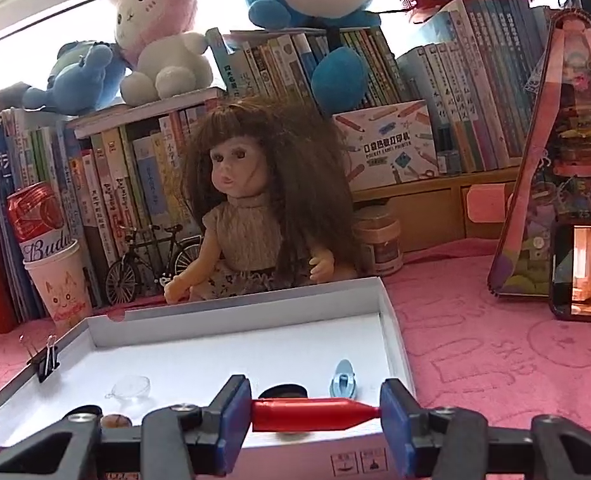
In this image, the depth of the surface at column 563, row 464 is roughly 6 cm.
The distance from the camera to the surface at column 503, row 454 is 8 cm.
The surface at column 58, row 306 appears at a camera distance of 54 cm.
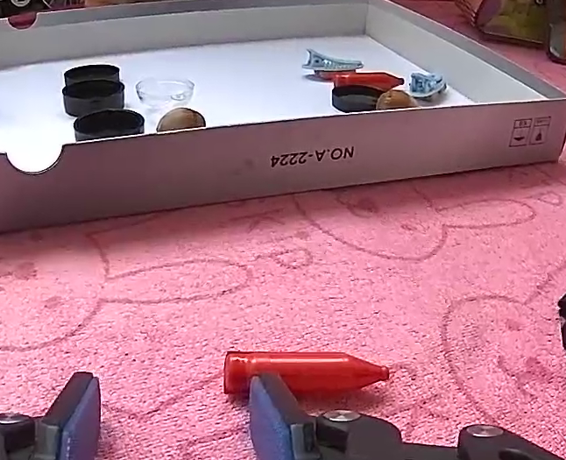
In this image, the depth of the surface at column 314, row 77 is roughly 41 cm.
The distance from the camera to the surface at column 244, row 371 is 18 cm.
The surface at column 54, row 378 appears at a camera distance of 18 cm.
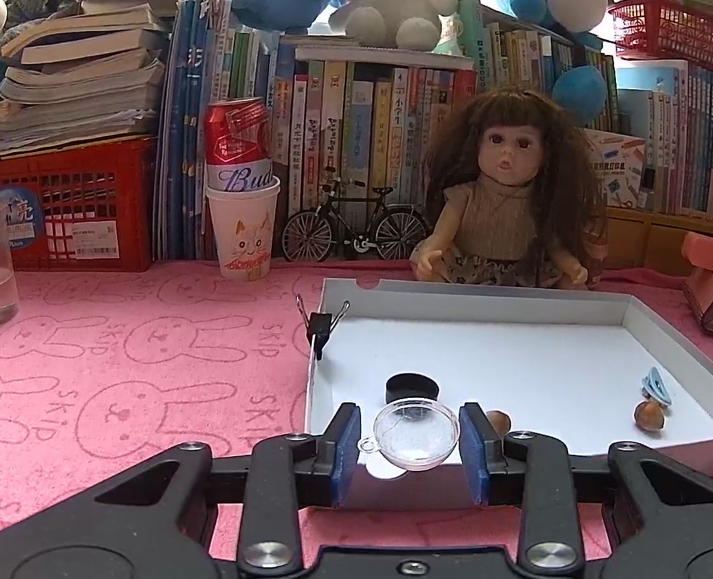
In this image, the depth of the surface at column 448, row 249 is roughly 50 cm.
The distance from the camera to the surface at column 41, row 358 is 33 cm.
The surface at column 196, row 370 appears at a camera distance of 34 cm.
